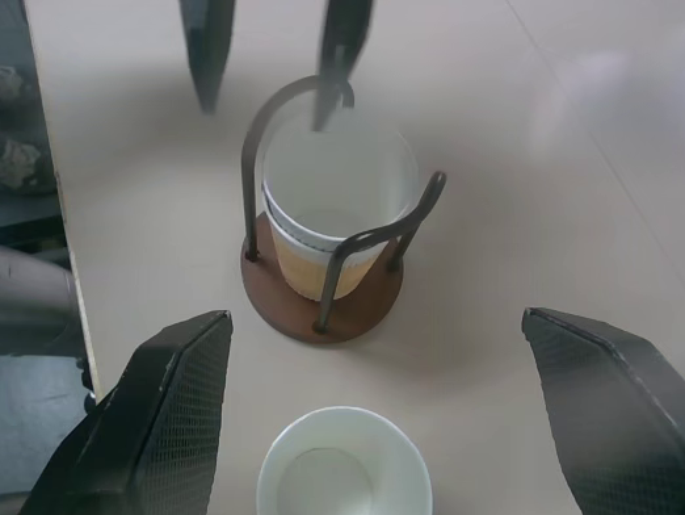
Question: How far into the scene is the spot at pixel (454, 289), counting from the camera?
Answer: 35.0 cm.

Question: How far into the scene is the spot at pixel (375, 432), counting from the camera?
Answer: 24.6 cm.

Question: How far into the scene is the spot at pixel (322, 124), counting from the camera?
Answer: 24.2 cm.

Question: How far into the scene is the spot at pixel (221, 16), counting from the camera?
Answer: 19.6 cm.

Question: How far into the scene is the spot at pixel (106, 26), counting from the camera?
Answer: 40.8 cm.

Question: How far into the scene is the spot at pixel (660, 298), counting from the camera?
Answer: 37.5 cm.

